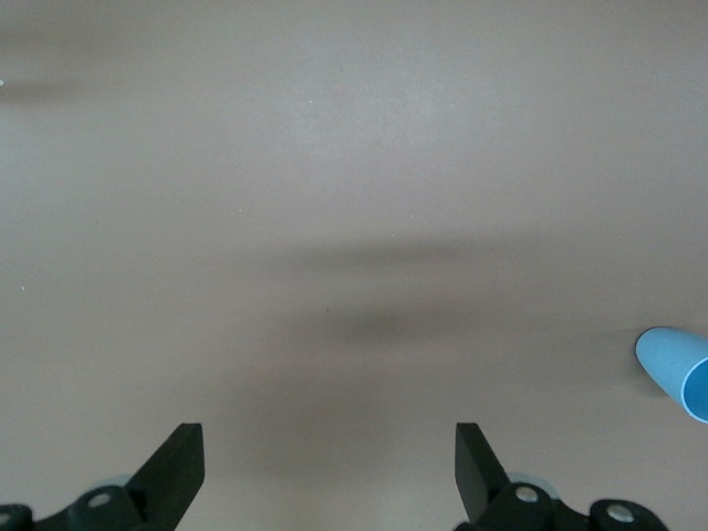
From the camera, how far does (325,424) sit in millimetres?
569

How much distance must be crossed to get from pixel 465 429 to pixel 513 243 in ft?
1.297

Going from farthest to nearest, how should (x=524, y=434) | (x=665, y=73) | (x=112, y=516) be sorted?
(x=524, y=434) → (x=665, y=73) → (x=112, y=516)

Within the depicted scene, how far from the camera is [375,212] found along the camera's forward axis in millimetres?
500

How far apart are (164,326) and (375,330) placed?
27.2 centimetres

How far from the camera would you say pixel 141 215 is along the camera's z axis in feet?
1.693

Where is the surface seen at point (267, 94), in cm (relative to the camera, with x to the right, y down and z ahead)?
(-10.1, -19.6, 47.6)

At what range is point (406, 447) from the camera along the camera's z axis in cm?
57.1

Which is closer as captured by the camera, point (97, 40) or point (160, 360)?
point (97, 40)

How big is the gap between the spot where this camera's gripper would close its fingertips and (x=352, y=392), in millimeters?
403

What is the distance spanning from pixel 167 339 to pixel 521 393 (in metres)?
0.460

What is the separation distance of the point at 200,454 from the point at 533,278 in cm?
44.9

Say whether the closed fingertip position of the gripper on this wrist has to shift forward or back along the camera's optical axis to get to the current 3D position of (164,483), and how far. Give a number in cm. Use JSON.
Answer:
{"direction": "back", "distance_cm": 4.4}

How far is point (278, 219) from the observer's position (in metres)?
0.508

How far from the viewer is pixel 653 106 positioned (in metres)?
0.457

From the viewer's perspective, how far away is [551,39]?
44.7 centimetres

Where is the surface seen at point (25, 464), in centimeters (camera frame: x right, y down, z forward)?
(-47.6, 27.8, 61.2)

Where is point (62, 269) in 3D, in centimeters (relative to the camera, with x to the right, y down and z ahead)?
(-37.4, -0.1, 53.9)

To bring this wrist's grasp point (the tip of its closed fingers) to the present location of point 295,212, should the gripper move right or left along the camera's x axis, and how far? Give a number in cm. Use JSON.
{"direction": "left", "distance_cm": 6.2}

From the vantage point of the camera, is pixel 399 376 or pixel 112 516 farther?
pixel 399 376

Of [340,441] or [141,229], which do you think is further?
[340,441]

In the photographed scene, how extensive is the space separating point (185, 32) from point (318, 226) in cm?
25.6

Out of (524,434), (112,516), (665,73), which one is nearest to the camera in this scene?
(112,516)

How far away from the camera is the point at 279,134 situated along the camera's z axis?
1.592ft

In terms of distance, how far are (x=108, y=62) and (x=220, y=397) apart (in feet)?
1.393

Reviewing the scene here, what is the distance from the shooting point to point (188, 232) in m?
0.518

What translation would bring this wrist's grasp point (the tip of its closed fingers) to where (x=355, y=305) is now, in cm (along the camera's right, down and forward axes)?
(0.8, -1.9, 36.4)
